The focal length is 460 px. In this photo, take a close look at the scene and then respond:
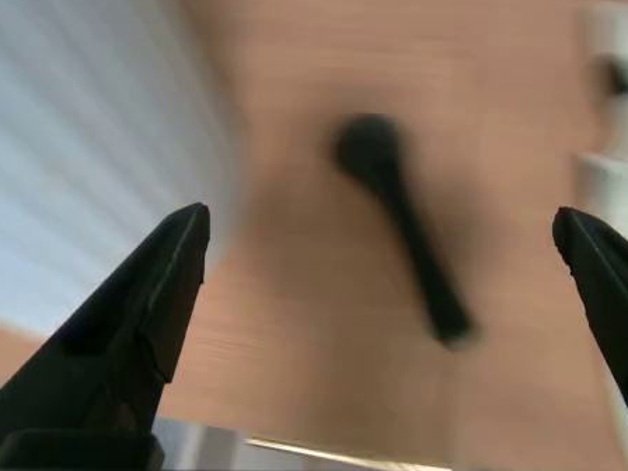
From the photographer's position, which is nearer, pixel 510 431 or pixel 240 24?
pixel 510 431

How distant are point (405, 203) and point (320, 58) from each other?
0.147m

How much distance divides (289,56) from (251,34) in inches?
1.57

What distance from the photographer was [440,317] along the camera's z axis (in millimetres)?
248

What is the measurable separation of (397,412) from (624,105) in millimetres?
268

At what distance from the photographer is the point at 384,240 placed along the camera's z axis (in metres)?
0.272

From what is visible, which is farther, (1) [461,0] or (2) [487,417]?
(1) [461,0]

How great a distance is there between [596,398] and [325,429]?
5.42 inches

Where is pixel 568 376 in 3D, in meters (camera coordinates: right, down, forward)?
(0.132, 0.073, 0.227)

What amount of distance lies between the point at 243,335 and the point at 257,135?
13.9cm

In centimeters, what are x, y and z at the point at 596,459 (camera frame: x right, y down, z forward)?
(13.5, 10.7, 20.9)

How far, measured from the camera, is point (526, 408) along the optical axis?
8.75 inches

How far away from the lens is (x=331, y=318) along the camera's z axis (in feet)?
0.830

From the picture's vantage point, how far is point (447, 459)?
217 mm

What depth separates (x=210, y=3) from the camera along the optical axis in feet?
1.251

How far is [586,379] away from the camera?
225mm

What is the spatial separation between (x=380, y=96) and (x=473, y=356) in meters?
0.194

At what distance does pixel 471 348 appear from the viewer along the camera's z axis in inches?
9.40

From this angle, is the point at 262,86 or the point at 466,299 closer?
the point at 466,299

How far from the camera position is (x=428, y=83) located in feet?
1.095

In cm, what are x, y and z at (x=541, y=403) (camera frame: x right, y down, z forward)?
(11.5, 8.5, 22.2)
